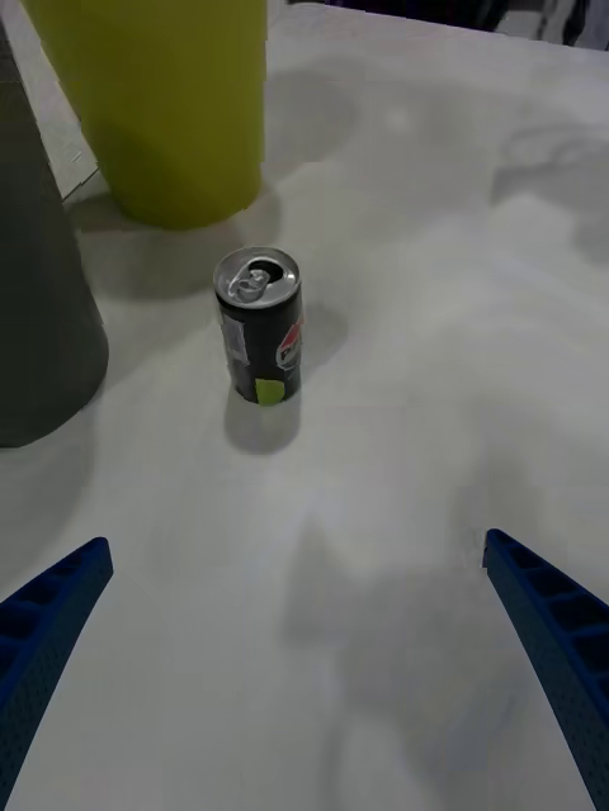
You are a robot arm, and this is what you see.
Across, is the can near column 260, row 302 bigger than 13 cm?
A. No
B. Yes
A
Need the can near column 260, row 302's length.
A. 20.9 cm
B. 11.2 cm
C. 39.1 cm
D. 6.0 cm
B
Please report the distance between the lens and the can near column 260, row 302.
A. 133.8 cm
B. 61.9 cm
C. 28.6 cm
C
